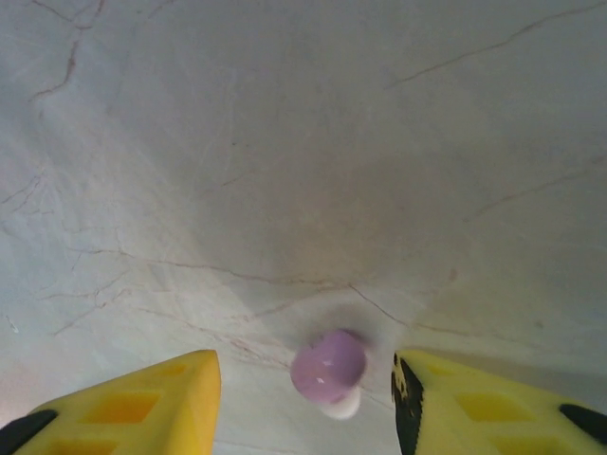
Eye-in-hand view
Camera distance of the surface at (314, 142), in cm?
7.7
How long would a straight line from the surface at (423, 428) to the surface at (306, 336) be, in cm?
4.1
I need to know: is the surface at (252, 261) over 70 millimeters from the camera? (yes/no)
Yes
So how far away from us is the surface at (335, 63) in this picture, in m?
0.068
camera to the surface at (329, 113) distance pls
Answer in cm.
7.3
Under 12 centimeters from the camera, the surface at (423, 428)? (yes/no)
Yes
